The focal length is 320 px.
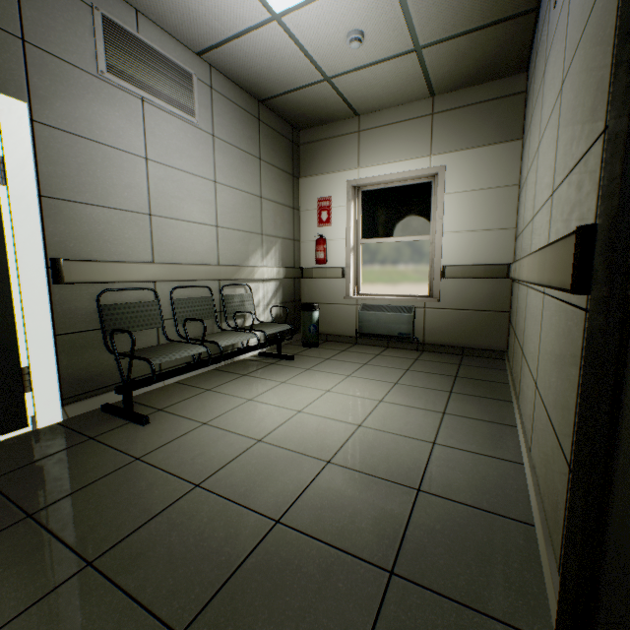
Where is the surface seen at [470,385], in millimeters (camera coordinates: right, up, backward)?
(1499, -680, -3045)

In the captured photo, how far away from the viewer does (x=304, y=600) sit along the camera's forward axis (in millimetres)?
1039

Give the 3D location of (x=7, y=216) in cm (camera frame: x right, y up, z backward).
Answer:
(-199, 64, -203)

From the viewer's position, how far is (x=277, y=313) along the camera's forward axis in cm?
471

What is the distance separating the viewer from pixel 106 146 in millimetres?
2531

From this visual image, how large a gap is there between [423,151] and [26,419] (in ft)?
16.0

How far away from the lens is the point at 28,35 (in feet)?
6.81

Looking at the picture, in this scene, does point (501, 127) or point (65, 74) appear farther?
point (501, 127)

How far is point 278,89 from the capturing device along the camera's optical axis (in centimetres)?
380

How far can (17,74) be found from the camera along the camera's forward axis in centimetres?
204

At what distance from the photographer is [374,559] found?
1.19 metres

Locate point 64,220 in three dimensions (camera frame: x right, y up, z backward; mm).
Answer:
(-1836, 689, -2309)

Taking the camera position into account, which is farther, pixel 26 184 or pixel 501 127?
pixel 501 127

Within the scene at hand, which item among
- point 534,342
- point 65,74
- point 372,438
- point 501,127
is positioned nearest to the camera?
point 534,342

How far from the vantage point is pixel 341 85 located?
12.2 feet

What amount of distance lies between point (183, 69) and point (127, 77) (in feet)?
2.23

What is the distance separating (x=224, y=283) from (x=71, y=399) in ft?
6.11

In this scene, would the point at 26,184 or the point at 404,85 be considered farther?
the point at 404,85

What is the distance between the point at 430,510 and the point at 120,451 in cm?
179

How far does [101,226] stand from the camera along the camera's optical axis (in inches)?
99.7

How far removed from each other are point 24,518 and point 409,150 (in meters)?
4.91

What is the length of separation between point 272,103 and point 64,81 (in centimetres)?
249

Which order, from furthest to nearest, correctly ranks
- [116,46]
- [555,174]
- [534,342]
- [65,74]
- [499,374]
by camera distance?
[499,374]
[116,46]
[65,74]
[534,342]
[555,174]
